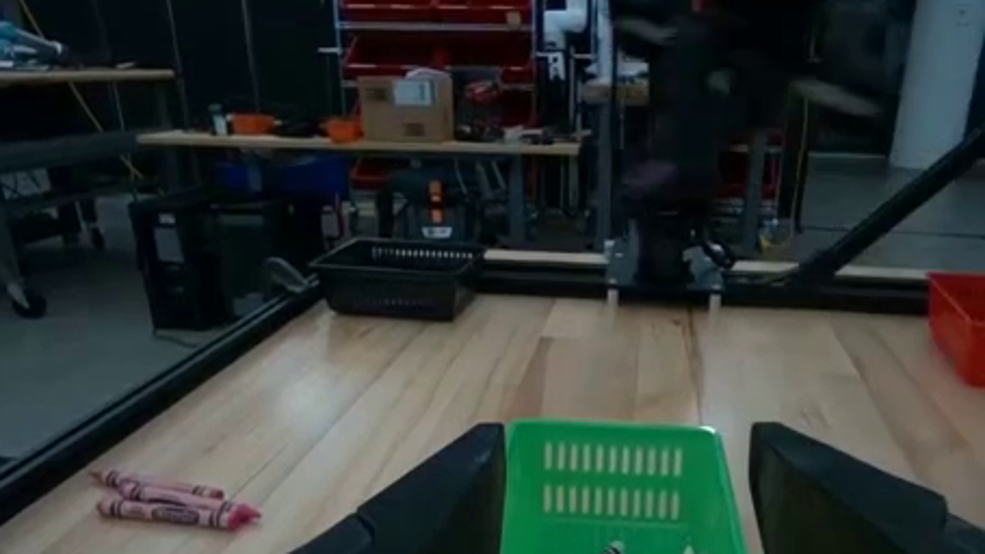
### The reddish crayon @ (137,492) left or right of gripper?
left

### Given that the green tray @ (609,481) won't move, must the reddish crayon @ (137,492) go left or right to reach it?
right

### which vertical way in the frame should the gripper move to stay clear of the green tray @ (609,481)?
up

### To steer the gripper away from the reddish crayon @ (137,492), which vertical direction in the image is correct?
up

